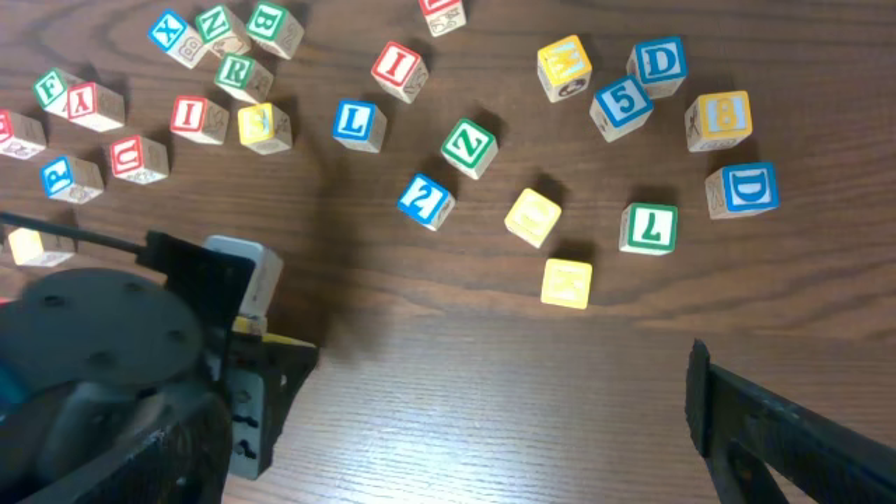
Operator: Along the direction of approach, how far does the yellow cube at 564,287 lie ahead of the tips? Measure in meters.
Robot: 0.197 meters
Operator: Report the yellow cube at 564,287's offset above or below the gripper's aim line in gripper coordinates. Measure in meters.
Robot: down 0.080 meters
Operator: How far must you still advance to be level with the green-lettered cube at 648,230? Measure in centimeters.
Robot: 20.8 centimeters
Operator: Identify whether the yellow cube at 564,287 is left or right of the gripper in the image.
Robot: right
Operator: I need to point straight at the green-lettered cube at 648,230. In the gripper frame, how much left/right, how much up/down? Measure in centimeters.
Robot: right 13.5 centimeters; down 4.2 centimeters
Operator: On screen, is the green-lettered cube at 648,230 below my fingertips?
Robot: no
